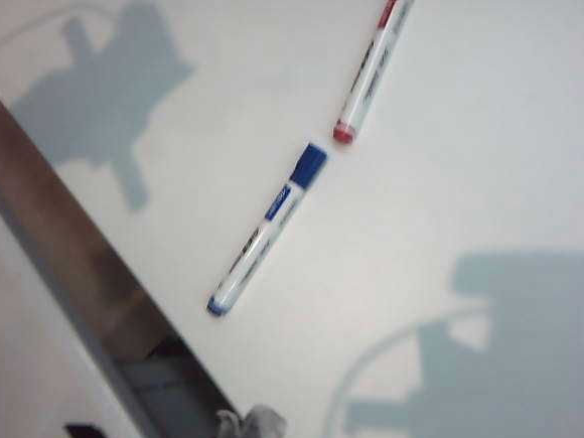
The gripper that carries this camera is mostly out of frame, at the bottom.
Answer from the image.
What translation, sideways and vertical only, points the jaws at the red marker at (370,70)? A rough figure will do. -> 6 cm to the right and 1 cm up in the gripper's frame.
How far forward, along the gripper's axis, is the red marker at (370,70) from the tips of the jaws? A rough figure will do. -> 28 cm from the fingertips.
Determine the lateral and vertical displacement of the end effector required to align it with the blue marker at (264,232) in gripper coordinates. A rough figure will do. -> The in-plane displacement from the gripper axis to the blue marker at (264,232) amounts to 1 cm to the left and 9 cm down.
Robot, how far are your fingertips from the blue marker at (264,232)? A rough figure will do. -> The blue marker at (264,232) is 25 cm away.
